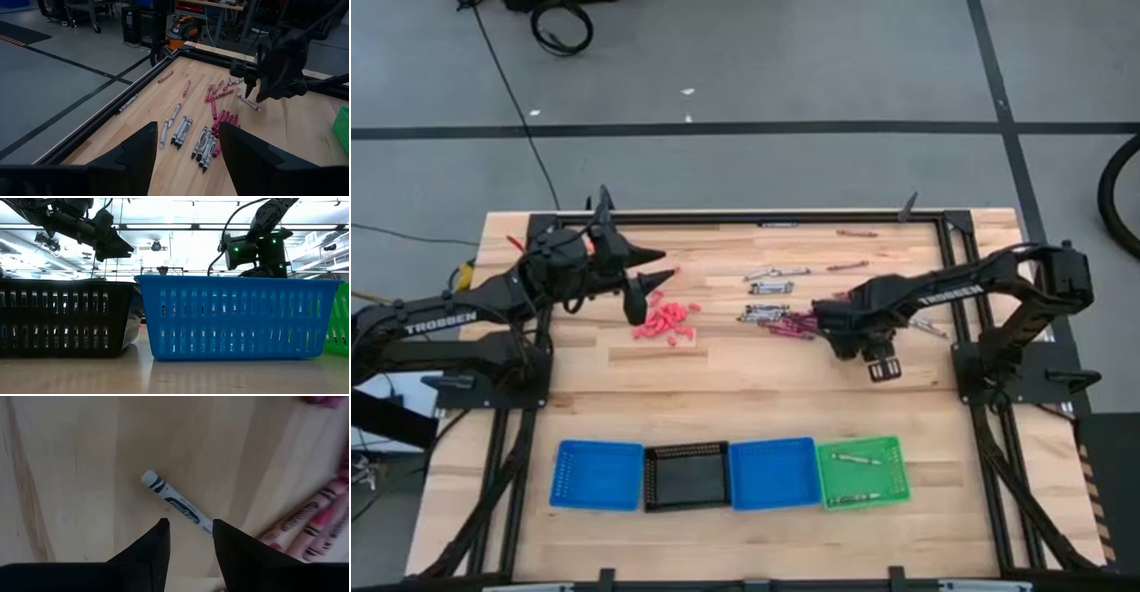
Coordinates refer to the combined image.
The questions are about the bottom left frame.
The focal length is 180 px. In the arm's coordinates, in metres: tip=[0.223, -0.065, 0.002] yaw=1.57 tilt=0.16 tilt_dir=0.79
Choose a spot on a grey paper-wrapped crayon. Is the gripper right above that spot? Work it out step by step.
Grey paper-wrapped crayon: at (177, 502)
Where the gripper would land: (189, 512)
Gap right in the image ~ -0.008 m
Gap up in the image ~ 0.009 m
Image right, in the arm's axes = (cos(yaw), sin(yaw)) = (cos(1.57), sin(1.57)) = (0.001, 1.000)
Image up, in the arm's axes = (-sin(yaw), cos(yaw)) = (-1.000, 0.001)
Move = gap right * image right + gap up * image up = -0.008 * (0.001, 1.000) + 0.009 * (-1.000, 0.001) = (-0.009, -0.008) m
Target = tip + move = (0.223, -0.065) + (-0.009, -0.008) = (0.214, -0.073) m
Distance to move = sqrt((-0.009)**2 + (-0.008)**2) = 0.012 m
Lined up (within 0.02 m)? 0.012 < 0.02, so yes
